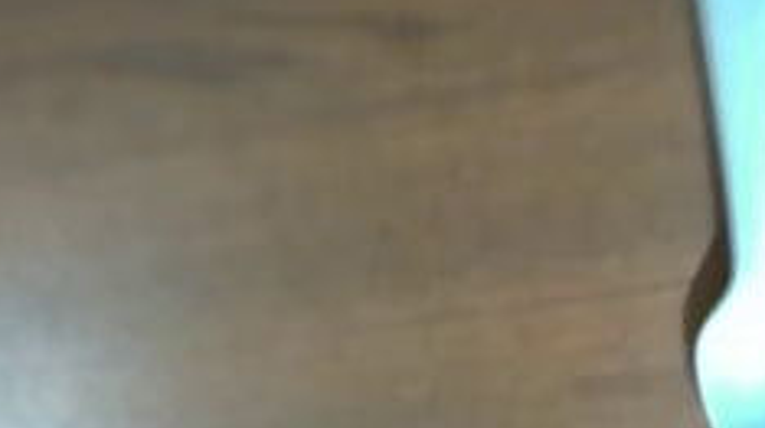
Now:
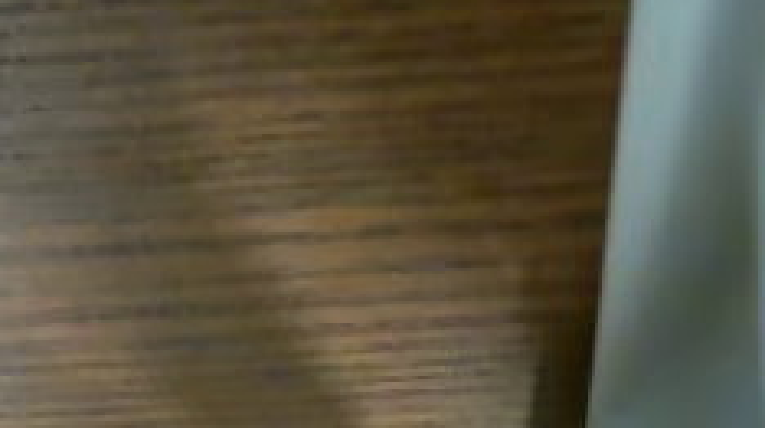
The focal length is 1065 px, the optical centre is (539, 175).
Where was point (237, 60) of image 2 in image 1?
[570, 38]
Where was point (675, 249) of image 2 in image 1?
[697, 88]
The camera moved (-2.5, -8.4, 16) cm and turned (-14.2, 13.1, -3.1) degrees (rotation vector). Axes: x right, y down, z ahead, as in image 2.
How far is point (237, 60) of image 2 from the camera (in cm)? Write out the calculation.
In image 1: (570, 38)
Lens distortion: small
With the camera's turn undone = (570, 38) rotated by (14.2, -13.1, 3.1) degrees = (332, -257)
Parallax in y = -257 − 60 = -317 px
Pixels from centre = -257 − 175 = -432 px
Depth = (focal length × move down − pixels from centre × move ahead) / parallax = (1065 × (-8.4) − (-432) × 16) / (-317) = (-8946 − (-6912)) / (-317) = -2034 / (-317) = 6.4 cm
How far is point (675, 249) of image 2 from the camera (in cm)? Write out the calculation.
In image 1: (697, 88)
Lens distortion: small
With the camera's turn undone = (697, 88) rotated by (14.2, -13.1, 3.1) degrees = (465, -186)
Parallax in y = -186 − 249 = -435 px
Pixels from centre = -186 − 175 = -361 px
Depth = (focal length × move down − pixels from centre × move ahead) / parallax = (1065 × (-8.4) − (-361) × 16) / (-435) = (-8946 − (-5776)) / (-435) = -3170 / (-435) = 7.3 cm
